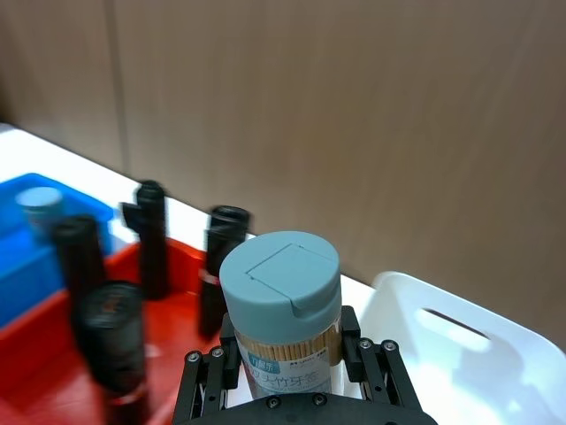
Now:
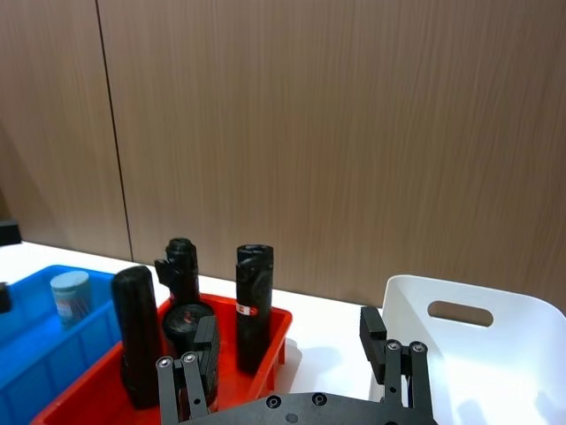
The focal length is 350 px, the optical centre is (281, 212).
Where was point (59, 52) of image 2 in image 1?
out of view
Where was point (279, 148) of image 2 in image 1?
[293, 85]
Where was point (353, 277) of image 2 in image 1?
[349, 248]
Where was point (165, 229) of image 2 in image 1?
[160, 150]
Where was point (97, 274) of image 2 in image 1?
[74, 192]
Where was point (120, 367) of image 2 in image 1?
[68, 313]
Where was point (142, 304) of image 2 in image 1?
[87, 257]
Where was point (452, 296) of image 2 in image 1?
[447, 308]
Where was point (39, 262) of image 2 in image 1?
[32, 158]
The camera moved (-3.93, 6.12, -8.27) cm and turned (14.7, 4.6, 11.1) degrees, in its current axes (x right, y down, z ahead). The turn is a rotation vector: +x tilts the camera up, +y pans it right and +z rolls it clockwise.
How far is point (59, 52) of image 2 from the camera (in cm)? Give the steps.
In image 1: out of view, so can't triangulate
Depth ≈ 62.7 cm
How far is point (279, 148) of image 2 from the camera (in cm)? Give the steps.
In image 1: (293, 85)
Lens distortion: small
Without the rotation = (293, 85) rotated by (-14.7, -4.6, -11.1) degrees = (250, 182)
Disparity in y = 182 − 148 = 34 px
Pixels from centre = 182 − 212 = -30 px
Depth = (focal length × move down − pixels from centre × move ahead) ÷ disparity = (350 × 6.12 − (-30) × (-8.27)) ÷ 34 = (2142 − 248.1) ÷ 34 = 1893.9 ÷ 34 = 55.7 cm
